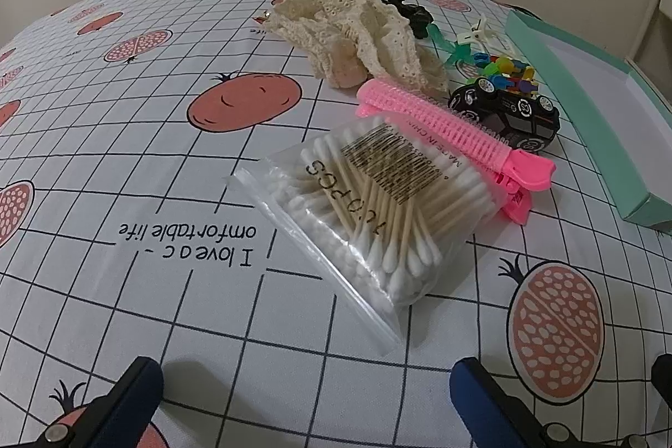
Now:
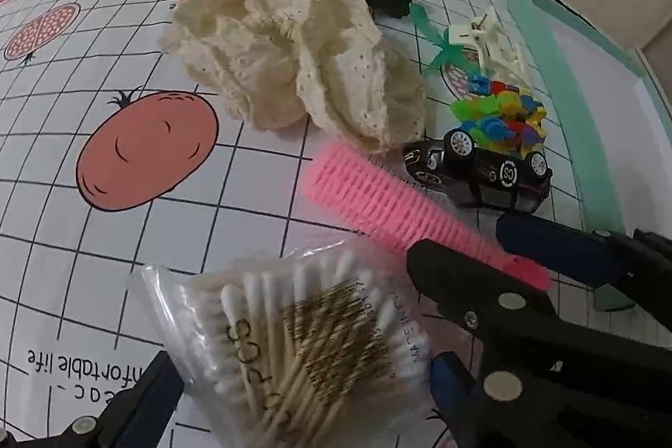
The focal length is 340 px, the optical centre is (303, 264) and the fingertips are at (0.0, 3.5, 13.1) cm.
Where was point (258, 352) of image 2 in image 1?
[335, 179]
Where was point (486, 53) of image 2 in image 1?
[485, 45]
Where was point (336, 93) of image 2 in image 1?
[384, 58]
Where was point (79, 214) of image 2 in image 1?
[190, 135]
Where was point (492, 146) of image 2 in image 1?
[505, 89]
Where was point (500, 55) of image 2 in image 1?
[495, 46]
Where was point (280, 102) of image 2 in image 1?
[348, 64]
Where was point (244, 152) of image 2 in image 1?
[322, 102]
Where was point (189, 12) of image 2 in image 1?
[282, 11]
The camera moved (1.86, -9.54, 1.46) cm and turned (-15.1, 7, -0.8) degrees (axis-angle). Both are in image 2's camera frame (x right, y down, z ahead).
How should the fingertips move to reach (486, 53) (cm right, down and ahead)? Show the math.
Same point in image 1: (485, 45)
Lens distortion: too large to triangulate
Depth by eye ≈ 14.8 cm
Right of the camera ≈ 10.6 cm
Down from the camera ≈ -12.3 cm
From the fingertips = (right, down, depth) - fingertips = (10.6, -12.3, 14.8) - (0.0, 3.5, 13.1) = (10.6, -15.8, 1.7) cm
Between the fingers? no
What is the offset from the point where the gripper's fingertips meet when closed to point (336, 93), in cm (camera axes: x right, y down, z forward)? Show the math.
Same point in image 1: (384, 58)
Lens distortion: too large to triangulate
Depth by eye ≈ 12.5 cm
Right of the camera ≈ 1.3 cm
Down from the camera ≈ -6.9 cm
From the fingertips = (right, down, depth) - fingertips = (1.3, -6.9, 12.5) - (0.0, 3.5, 13.1) = (1.3, -10.4, -0.6) cm
Between the fingers? no
